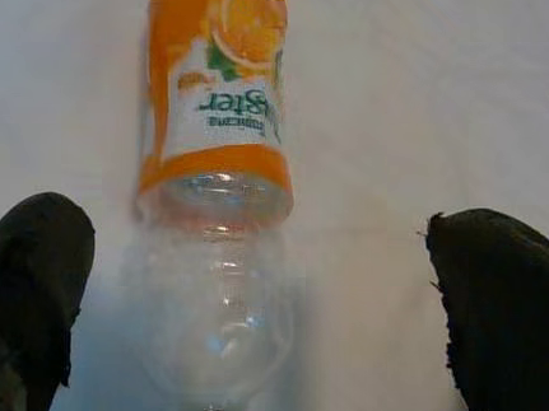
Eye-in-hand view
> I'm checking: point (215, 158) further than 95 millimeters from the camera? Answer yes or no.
Yes
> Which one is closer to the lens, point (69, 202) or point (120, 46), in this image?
point (69, 202)
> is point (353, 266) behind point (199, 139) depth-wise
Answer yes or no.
Yes
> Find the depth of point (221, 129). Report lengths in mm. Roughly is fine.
170
